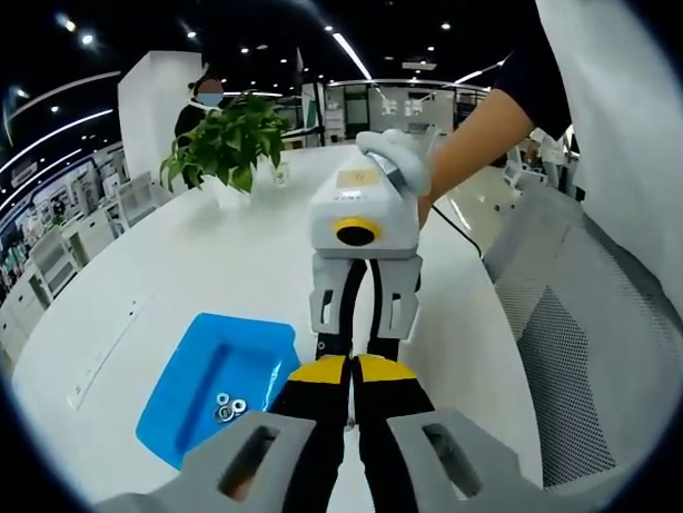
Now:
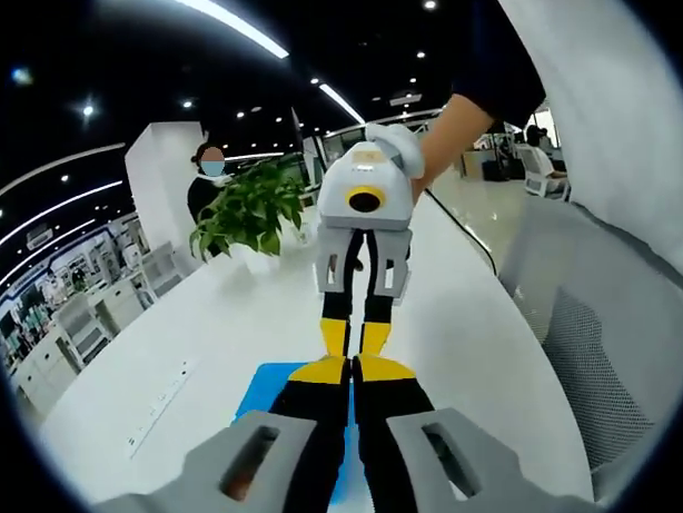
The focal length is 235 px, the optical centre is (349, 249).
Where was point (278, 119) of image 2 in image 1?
[283, 60]
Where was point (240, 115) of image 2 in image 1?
[245, 51]
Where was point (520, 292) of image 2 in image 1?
[504, 283]
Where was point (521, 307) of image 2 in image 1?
[502, 300]
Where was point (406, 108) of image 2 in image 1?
[417, 74]
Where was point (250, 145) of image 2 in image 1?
[250, 82]
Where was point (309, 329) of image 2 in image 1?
[264, 279]
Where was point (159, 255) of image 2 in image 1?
[138, 185]
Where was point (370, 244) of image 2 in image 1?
moved
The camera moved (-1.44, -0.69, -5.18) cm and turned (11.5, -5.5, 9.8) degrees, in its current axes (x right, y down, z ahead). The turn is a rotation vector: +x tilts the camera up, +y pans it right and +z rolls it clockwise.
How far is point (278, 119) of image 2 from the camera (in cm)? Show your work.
Same point in image 1: (283, 60)
Lens distortion: too large to triangulate
Estimated depth ~ 442.0 cm
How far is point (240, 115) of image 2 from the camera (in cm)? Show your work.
Same point in image 1: (245, 51)
Lens distortion: too large to triangulate
Estimated depth ~ 353.0 cm
